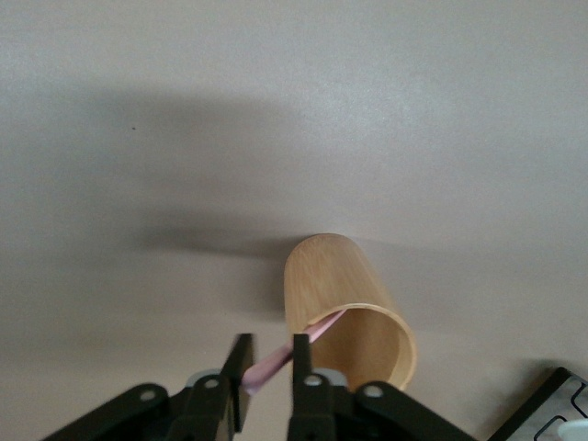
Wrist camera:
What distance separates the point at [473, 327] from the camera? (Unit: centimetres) That's 35.8 cm.
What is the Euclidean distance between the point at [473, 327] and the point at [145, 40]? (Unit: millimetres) I'd say 391 mm.
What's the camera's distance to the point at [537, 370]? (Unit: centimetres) Close to 37.8 cm.
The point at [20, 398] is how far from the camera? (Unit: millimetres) Estimated at 356 mm.
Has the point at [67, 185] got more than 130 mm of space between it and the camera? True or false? true
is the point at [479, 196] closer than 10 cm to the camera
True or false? false
